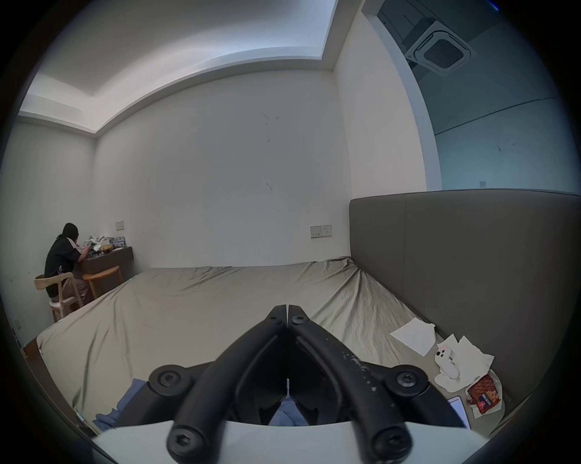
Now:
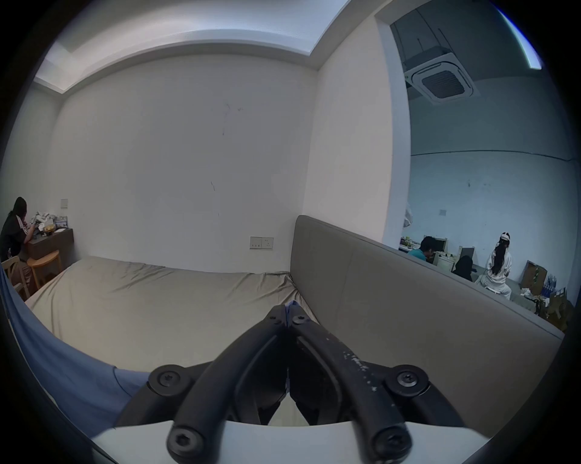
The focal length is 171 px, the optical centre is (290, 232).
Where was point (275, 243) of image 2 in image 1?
[333, 229]
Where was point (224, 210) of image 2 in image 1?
[282, 206]
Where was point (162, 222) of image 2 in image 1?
[225, 226]
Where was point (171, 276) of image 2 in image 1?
[239, 272]
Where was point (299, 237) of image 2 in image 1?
[354, 218]
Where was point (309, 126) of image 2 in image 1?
[339, 121]
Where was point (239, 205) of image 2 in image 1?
[295, 199]
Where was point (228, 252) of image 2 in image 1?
[291, 244]
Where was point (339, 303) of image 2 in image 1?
[404, 256]
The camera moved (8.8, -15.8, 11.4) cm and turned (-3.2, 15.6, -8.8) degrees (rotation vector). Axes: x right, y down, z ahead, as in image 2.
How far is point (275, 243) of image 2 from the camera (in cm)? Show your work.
Same point in image 1: (333, 229)
Lens distortion: small
Without the rotation = (333, 229) rotated by (3.2, -15.6, 8.8) degrees = (286, 223)
Parallax in y = 223 − 243 = -20 px
Pixels from centre = 223 − 232 = -9 px
Depth = (focal length × move down − pixels from centre × move ahead) ÷ parallax = (171 × (-15.8) − (-9) × 11.4) ÷ (-20) = (-2701.8 − (-102.6)) ÷ (-20) = -2599.2 ÷ (-20) = 130.0 cm
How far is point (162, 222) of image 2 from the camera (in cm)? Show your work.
Same point in image 1: (225, 226)
Lens distortion: too large to triangulate
Depth ≈ 104.0 cm
